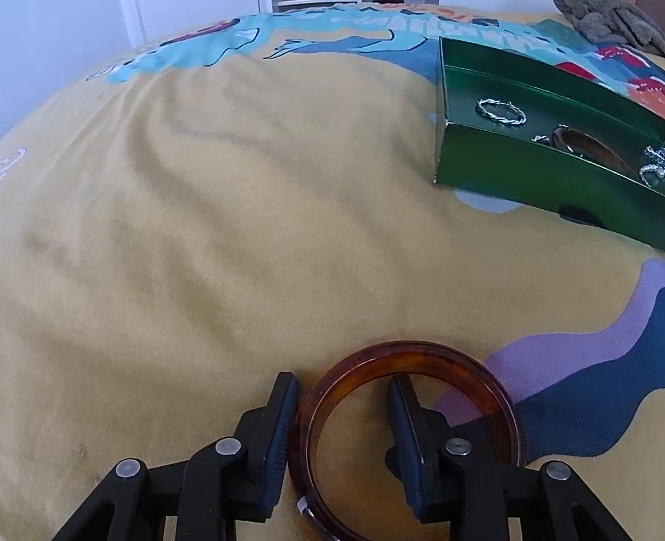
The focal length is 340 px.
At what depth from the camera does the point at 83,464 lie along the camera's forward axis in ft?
0.264

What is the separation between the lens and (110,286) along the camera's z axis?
128 mm

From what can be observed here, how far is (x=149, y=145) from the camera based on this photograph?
204mm

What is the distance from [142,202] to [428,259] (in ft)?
0.488

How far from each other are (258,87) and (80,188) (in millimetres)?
161

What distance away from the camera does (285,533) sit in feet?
0.246

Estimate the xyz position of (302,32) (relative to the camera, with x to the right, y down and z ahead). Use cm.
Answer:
(-4.7, -35.6, 41.2)

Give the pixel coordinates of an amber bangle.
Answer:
(445, 353)

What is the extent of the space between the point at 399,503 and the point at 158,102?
336 mm

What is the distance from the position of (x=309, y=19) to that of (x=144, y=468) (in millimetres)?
669

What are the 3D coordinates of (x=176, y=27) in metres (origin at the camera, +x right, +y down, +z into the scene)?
(-1.009, -1.590, 1.593)

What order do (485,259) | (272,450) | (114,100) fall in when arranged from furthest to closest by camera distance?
(114,100) > (485,259) > (272,450)

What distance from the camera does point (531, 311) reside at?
113mm

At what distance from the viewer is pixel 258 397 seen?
4.01 inches

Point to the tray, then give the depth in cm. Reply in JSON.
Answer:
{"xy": [581, 183], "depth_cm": 12.9}

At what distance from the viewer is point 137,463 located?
0.204 ft

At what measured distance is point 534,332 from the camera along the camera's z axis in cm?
10.8

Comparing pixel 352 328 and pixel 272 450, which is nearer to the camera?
pixel 272 450

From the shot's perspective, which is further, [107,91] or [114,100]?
[107,91]
